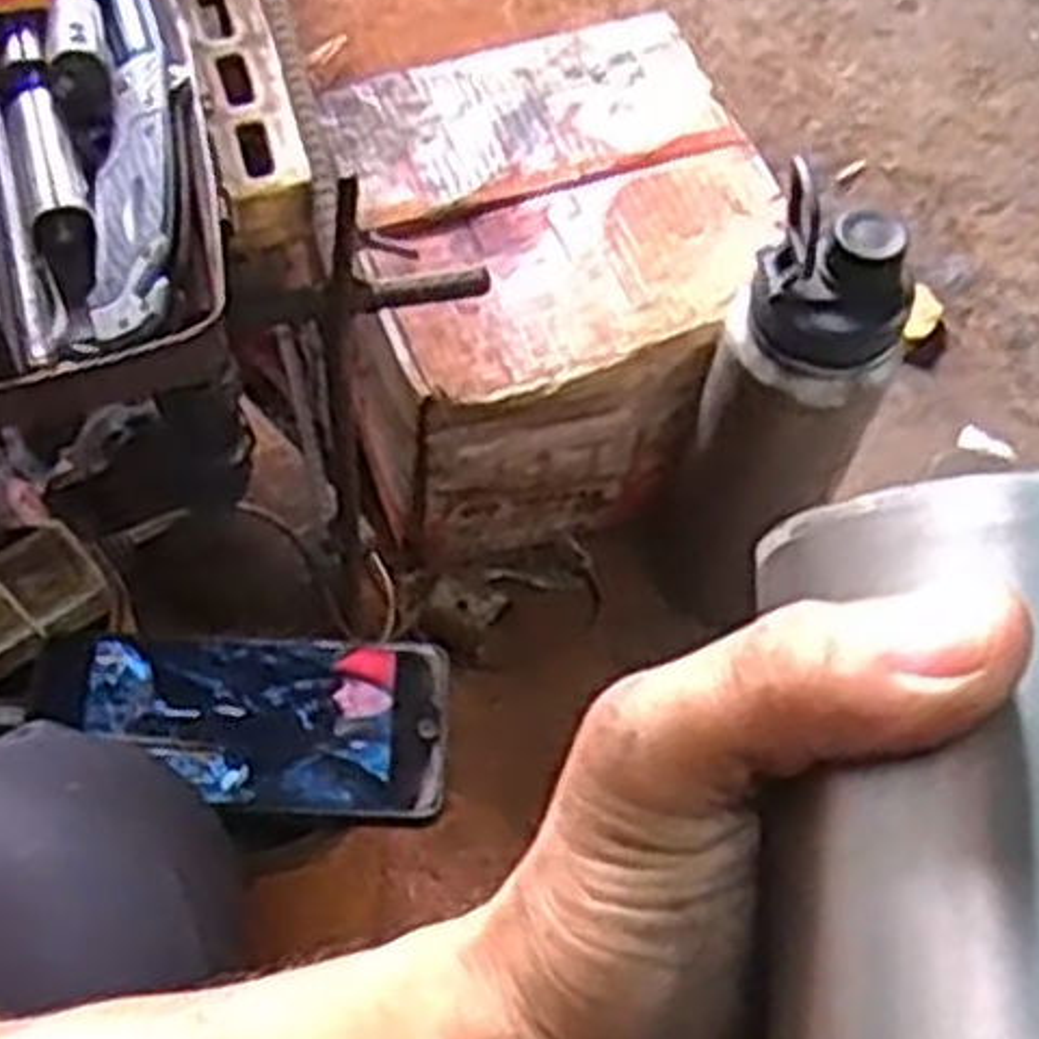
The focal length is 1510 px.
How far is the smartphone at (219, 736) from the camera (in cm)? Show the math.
Opposite edges: (30, 715), (445, 728)
Actual size parallel to the image plane ≈ 16.7 cm
Size in pixels = √((445 − 30)² + (728 − 715)²) = 415 px
Distance = focal length × actual size / size in pixels = 1510 × 16.7 / 415 = 60.8 cm
